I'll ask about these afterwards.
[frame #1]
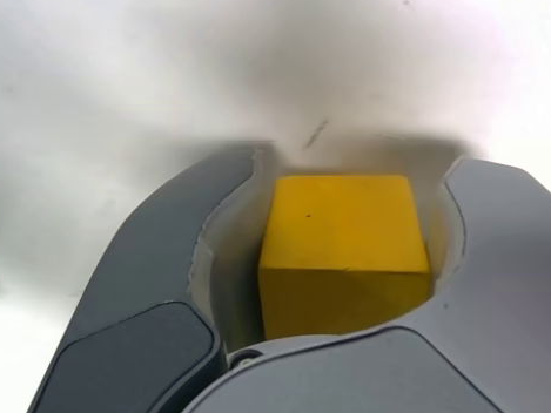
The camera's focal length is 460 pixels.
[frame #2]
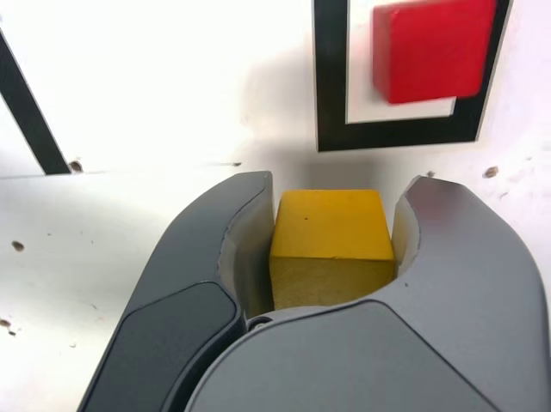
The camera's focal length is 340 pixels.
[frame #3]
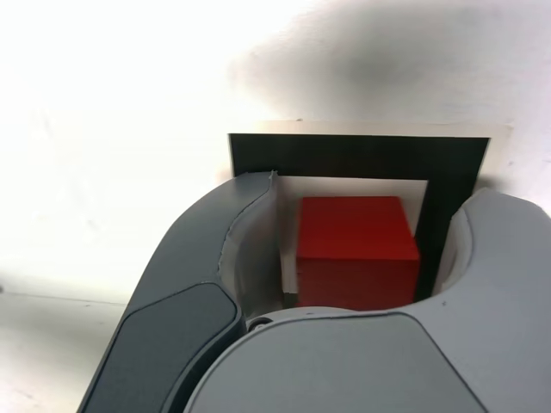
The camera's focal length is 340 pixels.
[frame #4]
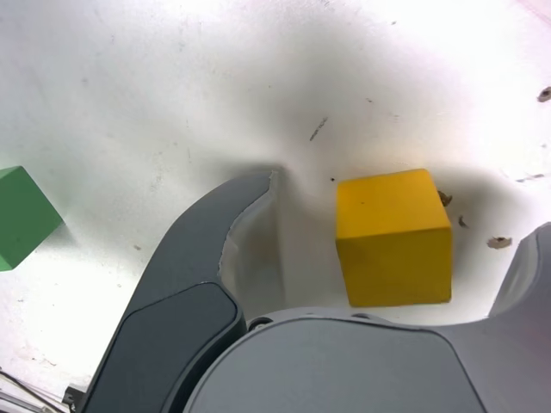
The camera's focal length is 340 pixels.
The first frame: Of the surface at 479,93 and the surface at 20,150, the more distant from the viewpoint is the surface at 20,150.
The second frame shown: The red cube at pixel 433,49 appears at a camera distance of 142 millimetres.
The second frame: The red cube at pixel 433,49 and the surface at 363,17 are 47 millimetres apart.
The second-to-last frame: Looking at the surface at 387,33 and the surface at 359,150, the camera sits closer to the surface at 387,33.
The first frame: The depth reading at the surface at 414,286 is 108 millimetres.
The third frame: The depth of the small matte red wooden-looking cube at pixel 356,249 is 112 millimetres.
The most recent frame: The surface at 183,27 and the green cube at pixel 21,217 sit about 133 millimetres from each other.
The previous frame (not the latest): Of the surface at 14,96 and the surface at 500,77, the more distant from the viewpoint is the surface at 14,96.
